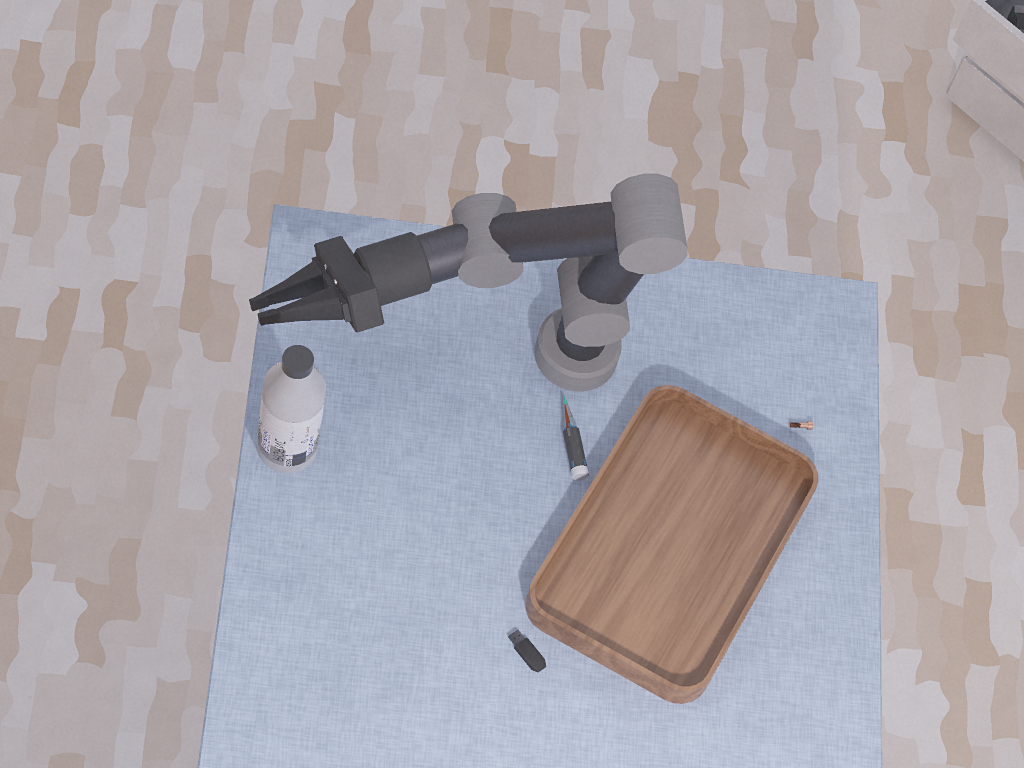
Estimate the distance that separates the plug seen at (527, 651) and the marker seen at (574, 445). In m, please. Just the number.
0.23
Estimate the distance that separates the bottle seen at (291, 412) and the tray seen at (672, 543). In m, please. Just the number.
0.41
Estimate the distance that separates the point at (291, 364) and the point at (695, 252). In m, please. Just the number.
1.40
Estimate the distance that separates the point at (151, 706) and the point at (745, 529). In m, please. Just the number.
1.00
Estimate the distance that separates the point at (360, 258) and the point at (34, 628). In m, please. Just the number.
0.99
